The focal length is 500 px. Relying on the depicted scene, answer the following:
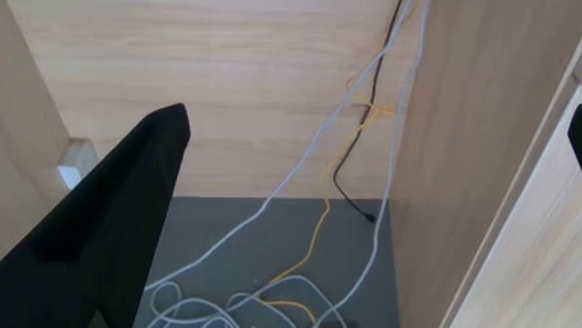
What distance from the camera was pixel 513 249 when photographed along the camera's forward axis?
1.797ft

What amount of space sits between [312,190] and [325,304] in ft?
0.922

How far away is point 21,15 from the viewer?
3.164 feet

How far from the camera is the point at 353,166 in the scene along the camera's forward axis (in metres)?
1.192

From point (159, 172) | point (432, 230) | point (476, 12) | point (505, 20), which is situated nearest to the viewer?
point (159, 172)

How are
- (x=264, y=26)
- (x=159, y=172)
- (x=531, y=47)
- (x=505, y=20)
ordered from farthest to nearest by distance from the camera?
1. (x=264, y=26)
2. (x=505, y=20)
3. (x=531, y=47)
4. (x=159, y=172)

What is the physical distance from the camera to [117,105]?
1114 mm

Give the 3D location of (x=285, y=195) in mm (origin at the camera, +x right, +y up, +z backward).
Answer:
(-7, -81, -1296)

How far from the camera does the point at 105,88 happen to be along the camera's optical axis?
1079mm

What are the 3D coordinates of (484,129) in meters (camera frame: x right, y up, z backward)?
(0.228, 0.038, -0.576)

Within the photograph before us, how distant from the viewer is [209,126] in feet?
3.739

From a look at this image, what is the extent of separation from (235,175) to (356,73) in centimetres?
42.2

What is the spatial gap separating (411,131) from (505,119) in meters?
0.481

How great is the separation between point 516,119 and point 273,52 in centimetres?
58.1

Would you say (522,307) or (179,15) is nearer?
(522,307)

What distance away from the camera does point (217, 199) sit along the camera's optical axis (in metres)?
1.304

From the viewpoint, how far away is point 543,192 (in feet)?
1.538

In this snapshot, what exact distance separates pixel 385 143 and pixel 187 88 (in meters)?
0.440

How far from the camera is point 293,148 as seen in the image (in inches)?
46.08

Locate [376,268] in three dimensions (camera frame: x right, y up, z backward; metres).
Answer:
(0.202, -0.241, -1.171)

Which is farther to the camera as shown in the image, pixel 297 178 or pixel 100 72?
pixel 297 178

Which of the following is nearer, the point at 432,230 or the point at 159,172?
the point at 159,172

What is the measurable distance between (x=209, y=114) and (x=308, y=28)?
0.308 meters
